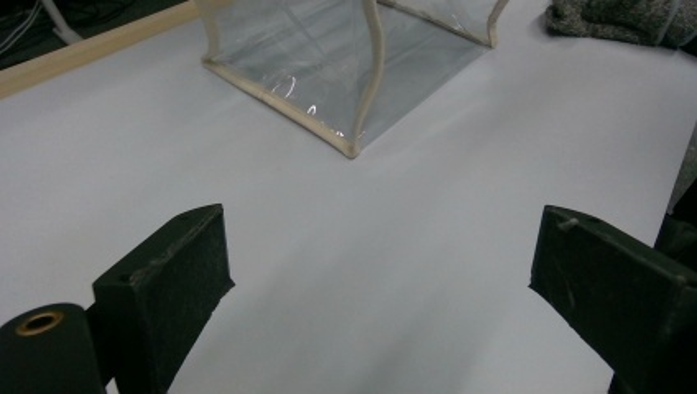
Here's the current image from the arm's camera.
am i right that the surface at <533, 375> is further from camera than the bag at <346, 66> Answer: No
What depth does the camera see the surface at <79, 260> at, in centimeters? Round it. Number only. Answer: 23
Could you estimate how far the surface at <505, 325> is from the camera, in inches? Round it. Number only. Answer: 9
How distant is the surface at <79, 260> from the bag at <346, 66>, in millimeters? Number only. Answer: 287
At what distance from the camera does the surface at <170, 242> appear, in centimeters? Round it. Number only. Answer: 7
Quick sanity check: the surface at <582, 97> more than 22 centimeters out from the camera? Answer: Yes
